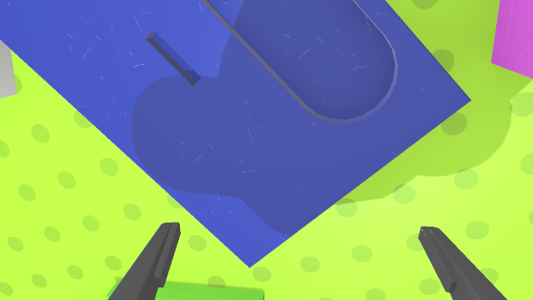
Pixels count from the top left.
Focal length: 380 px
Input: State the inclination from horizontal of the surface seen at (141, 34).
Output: 0°.
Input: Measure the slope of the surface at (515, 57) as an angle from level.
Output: 90°.
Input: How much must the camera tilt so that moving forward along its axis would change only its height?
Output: 23°.
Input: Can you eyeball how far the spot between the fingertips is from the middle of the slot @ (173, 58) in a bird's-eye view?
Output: 6.6 cm.
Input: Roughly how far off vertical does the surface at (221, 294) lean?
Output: 0°.
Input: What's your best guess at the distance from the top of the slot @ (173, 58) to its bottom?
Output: 0.5 cm.
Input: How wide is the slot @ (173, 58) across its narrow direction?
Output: 0.5 cm.
